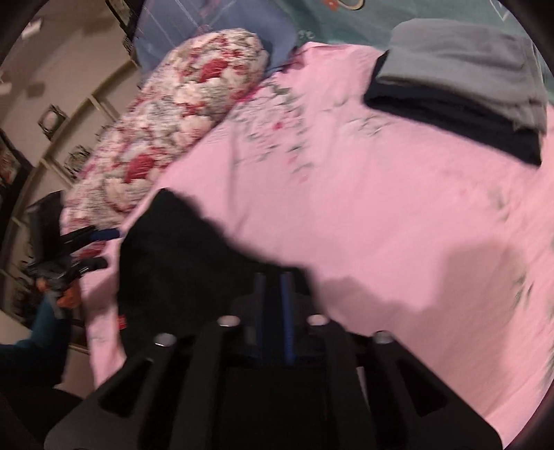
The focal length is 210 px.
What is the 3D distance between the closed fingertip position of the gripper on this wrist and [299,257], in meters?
0.059

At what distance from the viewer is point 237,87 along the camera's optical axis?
40.7 centimetres

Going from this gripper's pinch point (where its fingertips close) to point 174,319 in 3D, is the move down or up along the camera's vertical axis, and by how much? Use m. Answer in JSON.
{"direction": "down", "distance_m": 0.057}

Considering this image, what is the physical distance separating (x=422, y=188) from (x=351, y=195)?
6.9 cm

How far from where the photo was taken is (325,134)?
9.25 inches

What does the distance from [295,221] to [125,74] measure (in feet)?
8.332

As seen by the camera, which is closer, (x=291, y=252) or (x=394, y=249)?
(x=394, y=249)

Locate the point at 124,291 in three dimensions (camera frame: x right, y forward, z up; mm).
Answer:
(-206, 233, -90)

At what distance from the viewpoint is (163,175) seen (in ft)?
1.376

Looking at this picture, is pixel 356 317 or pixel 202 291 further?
pixel 202 291

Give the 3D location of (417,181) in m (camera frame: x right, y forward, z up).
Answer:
(0.129, 0.157, 0.040)

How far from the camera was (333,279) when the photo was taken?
0.159 metres

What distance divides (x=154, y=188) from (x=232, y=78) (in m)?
0.298

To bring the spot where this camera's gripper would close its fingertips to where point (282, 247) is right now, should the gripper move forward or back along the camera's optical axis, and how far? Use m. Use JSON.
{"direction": "forward", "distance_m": 0.067}

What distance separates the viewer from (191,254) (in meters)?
0.211

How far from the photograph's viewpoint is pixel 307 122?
0.262m

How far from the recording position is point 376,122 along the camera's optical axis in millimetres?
202

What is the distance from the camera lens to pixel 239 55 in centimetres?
36.2

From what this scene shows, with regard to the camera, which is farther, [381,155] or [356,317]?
[381,155]

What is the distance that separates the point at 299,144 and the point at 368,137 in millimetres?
88

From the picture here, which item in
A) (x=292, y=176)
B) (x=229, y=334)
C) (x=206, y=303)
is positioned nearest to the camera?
(x=229, y=334)

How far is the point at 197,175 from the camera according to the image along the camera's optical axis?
1.113 ft

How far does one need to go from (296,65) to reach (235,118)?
0.582 ft

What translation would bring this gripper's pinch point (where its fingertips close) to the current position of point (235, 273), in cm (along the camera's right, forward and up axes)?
(-3.4, 5.0, -0.4)

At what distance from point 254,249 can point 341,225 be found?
0.086m

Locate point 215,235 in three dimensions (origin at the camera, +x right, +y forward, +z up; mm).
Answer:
(-58, 208, -10)

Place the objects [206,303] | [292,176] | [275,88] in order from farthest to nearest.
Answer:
[275,88] → [292,176] → [206,303]
